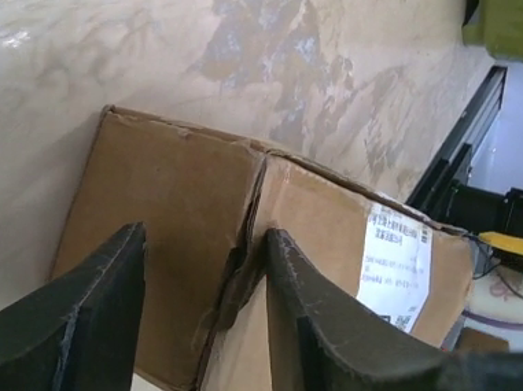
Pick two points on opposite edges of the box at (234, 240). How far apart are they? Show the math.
True span ≈ 7.3 cm
Edge pixels: (164, 389), (278, 149)
Span in the image = √((278 − 164)² + (389 − 149)²) = 266 px
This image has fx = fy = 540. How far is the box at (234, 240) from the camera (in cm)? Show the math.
Depth = focal length × true span ÷ span in the image = 540 × 7.3 ÷ 266 = 14.8 cm
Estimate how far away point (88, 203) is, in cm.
17.3
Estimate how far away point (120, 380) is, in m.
0.109
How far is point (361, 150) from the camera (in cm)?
39.8
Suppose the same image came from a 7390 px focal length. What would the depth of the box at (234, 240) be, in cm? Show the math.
Depth = focal length × true span ÷ span in the image = 7390 × 7.3 ÷ 266 = 202.8 cm
